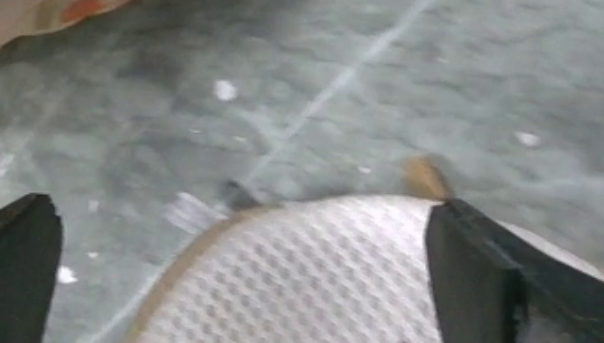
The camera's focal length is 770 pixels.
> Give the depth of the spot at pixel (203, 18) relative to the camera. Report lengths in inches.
About 10.1 in.
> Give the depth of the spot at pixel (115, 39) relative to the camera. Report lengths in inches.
About 10.8 in.
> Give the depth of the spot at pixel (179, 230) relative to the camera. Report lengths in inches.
About 10.2 in.
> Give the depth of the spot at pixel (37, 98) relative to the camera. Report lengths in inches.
About 11.5 in.
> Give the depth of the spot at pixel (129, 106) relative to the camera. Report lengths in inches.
About 10.6 in.
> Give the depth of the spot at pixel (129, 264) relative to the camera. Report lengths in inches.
About 10.6 in.
